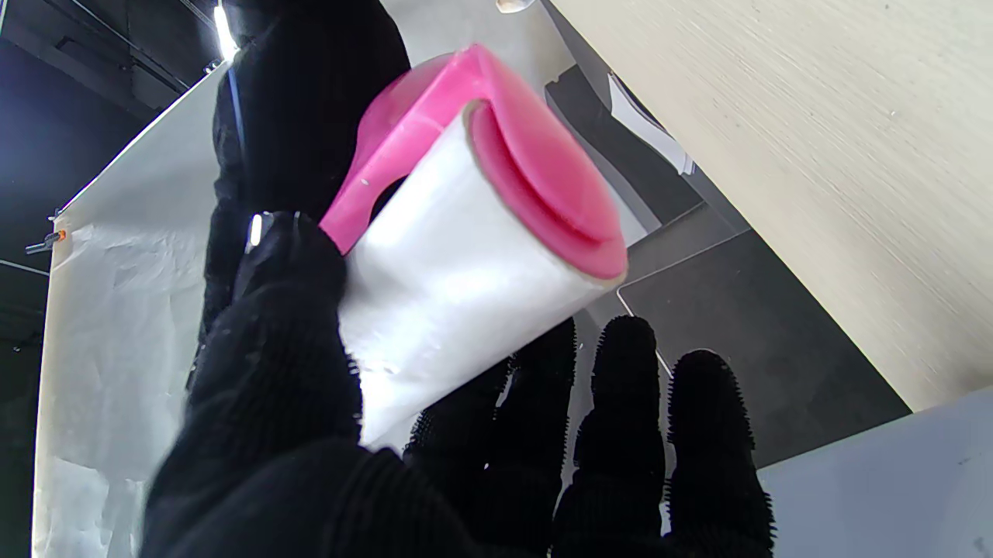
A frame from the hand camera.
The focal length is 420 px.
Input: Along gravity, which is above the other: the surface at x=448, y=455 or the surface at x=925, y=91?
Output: the surface at x=448, y=455
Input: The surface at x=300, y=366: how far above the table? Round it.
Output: 23 centimeters
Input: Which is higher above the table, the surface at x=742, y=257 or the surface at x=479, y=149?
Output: the surface at x=479, y=149
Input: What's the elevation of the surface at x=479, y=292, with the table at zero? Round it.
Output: 21 centimeters
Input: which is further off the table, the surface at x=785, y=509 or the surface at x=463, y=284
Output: the surface at x=463, y=284
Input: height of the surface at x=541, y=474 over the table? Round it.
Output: 22 centimeters
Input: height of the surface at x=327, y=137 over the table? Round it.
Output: 24 centimeters
